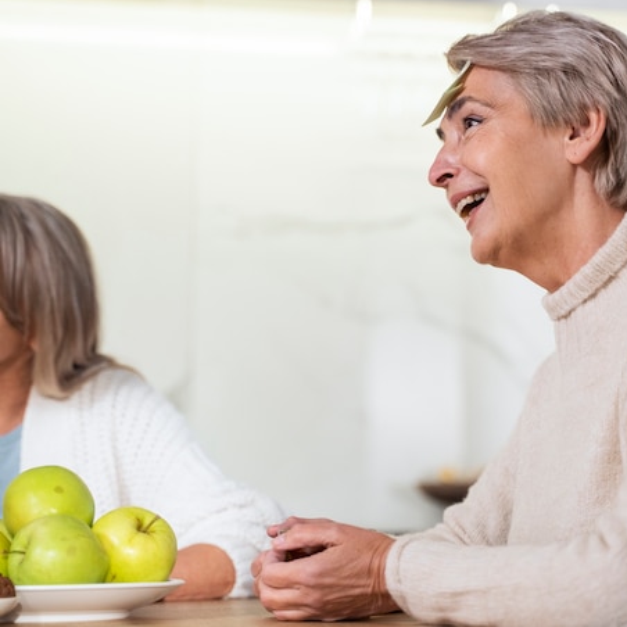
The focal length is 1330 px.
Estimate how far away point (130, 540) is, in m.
1.408
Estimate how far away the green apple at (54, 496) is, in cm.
143.6
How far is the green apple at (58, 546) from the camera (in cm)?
134.0
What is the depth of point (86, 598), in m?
1.358
